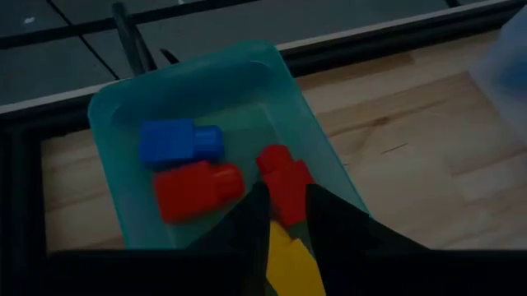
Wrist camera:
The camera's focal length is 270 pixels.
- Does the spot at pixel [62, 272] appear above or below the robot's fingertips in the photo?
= below
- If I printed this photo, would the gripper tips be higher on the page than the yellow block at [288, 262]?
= yes
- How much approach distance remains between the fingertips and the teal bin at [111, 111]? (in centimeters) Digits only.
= 7.5
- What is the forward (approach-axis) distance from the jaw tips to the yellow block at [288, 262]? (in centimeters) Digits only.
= 3.5
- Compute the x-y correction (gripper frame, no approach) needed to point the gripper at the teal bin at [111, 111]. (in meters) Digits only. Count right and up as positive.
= (-0.111, 0.020)
